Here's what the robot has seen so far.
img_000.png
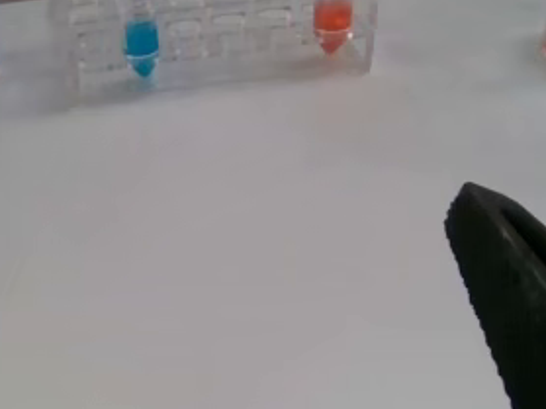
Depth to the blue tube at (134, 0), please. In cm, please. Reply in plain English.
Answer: About 46 cm from the camera.
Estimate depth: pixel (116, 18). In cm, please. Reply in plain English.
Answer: About 46 cm.
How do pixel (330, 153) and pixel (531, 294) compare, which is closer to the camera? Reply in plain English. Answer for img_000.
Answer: Pixel (531, 294), it seems.
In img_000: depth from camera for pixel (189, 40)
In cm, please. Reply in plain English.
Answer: The camera is 47 cm from pixel (189, 40).
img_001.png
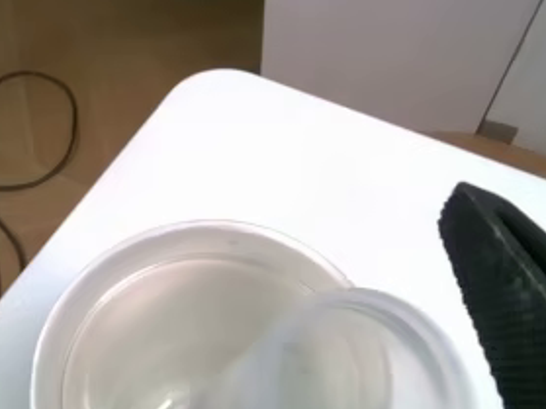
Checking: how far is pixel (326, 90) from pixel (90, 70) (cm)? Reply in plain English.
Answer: They're about 54 cm apart.
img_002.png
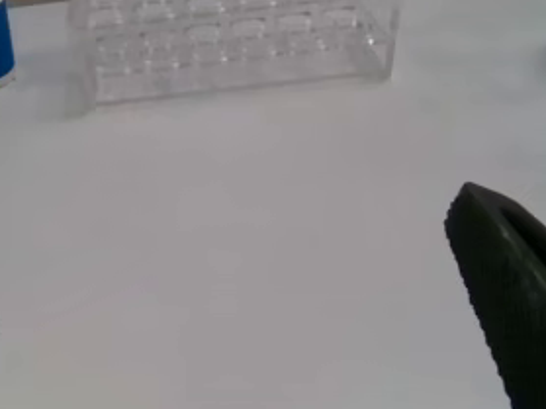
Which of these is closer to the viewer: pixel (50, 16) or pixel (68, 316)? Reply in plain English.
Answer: Pixel (68, 316).
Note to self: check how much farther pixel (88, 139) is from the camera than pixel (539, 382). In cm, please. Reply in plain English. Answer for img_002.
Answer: About 35 cm.
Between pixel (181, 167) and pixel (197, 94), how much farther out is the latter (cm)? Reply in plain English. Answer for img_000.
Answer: 7 cm farther.
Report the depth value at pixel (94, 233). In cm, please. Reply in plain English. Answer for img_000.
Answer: The depth is 36 cm.
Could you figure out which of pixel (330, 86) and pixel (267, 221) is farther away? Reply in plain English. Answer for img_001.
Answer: I think pixel (330, 86).
